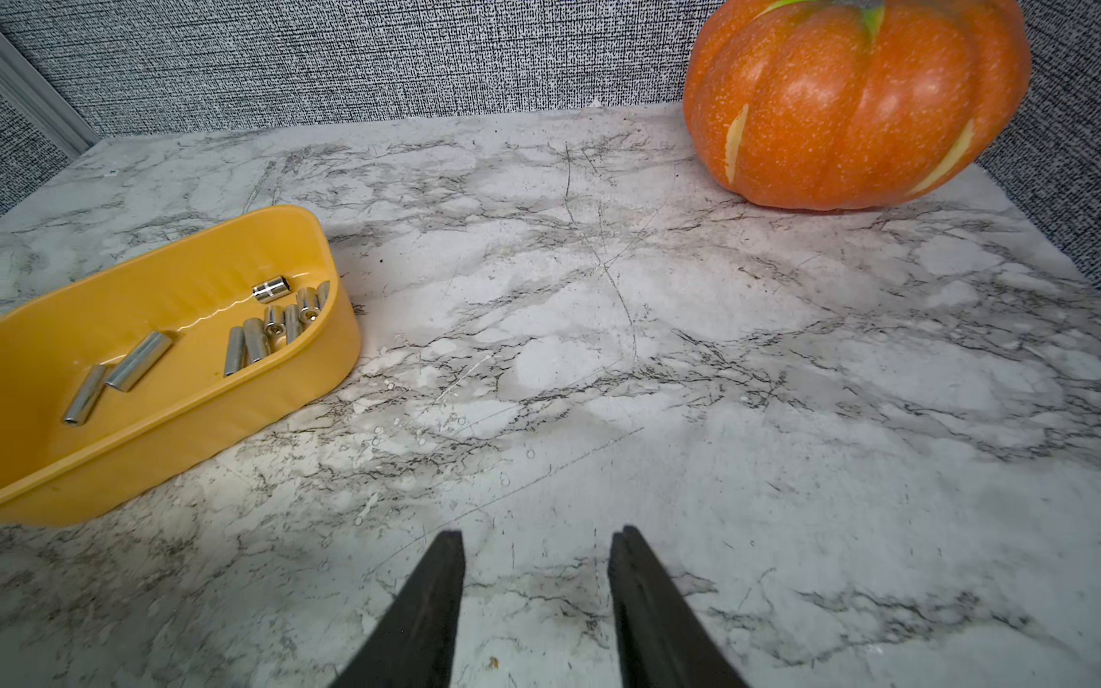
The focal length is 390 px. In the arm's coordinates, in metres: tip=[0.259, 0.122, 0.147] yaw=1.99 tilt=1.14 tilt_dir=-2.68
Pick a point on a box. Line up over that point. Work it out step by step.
Box: at (179, 429)
Going straight down, the gripper lands at: (565, 612)
Error right in the picture ≈ -0.224 m
Error up in the picture ≈ 0.080 m
Picture right, in the arm's axes = (cos(yaw), sin(yaw)) = (cos(1.99), sin(1.99)) = (-0.407, 0.913)
Picture up, in the arm's axes = (-sin(yaw), cos(yaw)) = (-0.913, -0.407)
Move = error right × picture right + error up × picture up = -0.224 × (-0.407, 0.913) + 0.080 × (-0.913, -0.407) = (0.018, -0.237) m
Target = tip + move = (0.259, 0.122) + (0.018, -0.237) = (0.277, -0.115) m
Length of the move = √(0.018² + (-0.237)²) = 0.238 m
Lined up to begin with (within 0.02 m)? 0.238 ≥ 0.02, so no
